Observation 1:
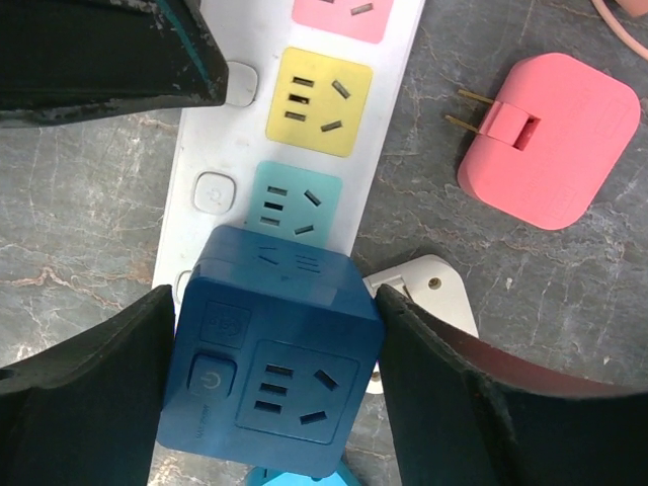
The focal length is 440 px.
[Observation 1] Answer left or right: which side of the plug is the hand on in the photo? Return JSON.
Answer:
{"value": "left"}
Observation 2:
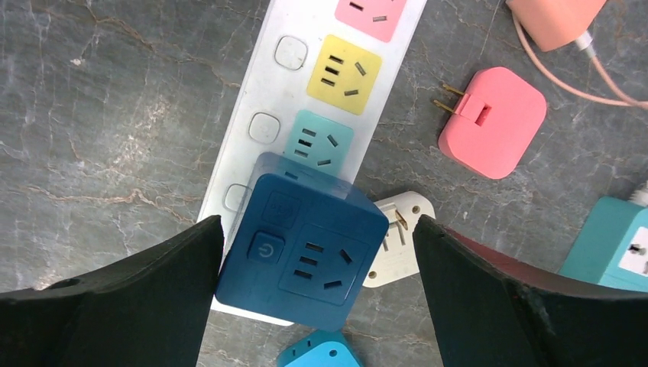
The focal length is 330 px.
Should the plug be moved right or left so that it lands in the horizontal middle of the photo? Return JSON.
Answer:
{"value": "left"}
